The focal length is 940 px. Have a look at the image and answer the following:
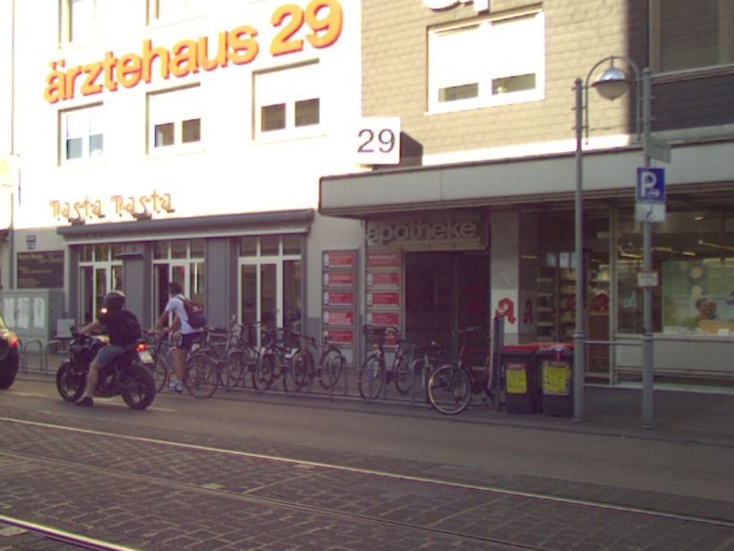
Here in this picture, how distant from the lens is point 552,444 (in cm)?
1090

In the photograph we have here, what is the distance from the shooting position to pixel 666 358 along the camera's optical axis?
15979 millimetres

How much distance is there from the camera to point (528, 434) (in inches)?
462

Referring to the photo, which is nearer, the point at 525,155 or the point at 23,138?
the point at 525,155

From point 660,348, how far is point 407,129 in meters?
5.93

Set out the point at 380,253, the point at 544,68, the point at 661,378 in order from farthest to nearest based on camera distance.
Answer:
the point at 380,253 > the point at 544,68 > the point at 661,378

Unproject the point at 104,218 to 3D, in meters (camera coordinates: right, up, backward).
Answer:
(-6.58, 1.40, -22.85)

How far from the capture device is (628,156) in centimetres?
1468

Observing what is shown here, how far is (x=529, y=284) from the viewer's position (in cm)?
1762

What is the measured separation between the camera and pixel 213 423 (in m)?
11.9

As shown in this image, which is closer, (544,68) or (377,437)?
(377,437)

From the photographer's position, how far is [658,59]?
16210 mm

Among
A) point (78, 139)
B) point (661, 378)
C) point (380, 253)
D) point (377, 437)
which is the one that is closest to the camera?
point (377, 437)

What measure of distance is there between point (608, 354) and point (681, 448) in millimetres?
9154

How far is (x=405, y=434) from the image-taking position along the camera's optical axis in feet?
37.3

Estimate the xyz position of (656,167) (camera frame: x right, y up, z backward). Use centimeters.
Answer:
(406, 151, -1449)

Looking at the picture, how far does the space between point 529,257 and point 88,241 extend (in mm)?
11343

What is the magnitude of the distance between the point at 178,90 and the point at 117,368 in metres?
10.6

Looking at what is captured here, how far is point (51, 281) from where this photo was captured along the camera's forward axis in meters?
23.9

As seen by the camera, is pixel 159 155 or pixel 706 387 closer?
pixel 706 387

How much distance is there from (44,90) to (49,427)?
16317 mm

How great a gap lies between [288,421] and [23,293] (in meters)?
14.4

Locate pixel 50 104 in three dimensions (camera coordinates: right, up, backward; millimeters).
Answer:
(-8395, 4440, -23945)
